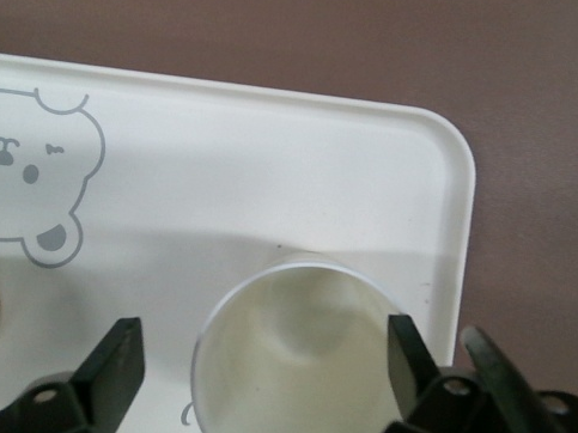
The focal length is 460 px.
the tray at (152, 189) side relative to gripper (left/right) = left
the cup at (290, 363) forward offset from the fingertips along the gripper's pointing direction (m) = 0.043
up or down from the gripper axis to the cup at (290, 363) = down
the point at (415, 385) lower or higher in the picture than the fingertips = lower
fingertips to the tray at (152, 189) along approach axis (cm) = 7.6
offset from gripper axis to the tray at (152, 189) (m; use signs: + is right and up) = (-0.060, 0.036)
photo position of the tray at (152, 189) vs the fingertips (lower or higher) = higher
